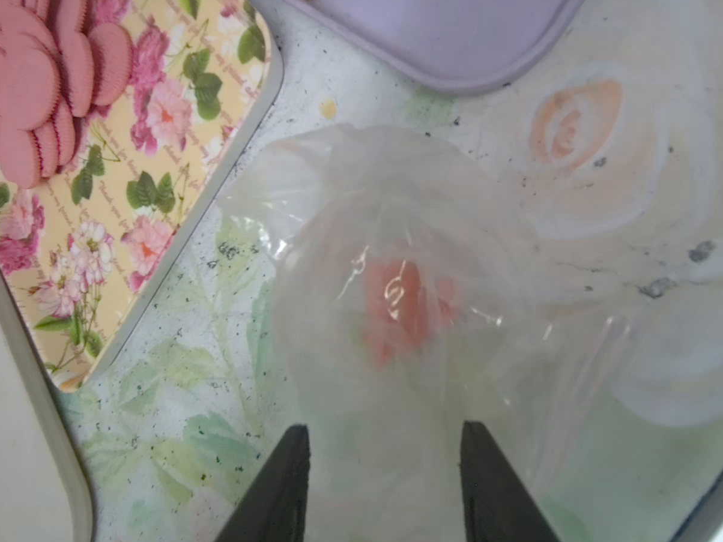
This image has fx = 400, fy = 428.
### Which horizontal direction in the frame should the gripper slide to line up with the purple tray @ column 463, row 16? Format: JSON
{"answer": "right"}

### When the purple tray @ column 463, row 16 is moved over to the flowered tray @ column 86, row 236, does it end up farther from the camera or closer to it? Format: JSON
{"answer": "farther"}

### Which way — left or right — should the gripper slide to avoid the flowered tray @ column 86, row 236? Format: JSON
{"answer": "right"}

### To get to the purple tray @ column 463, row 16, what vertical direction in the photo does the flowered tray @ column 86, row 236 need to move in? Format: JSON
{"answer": "up"}

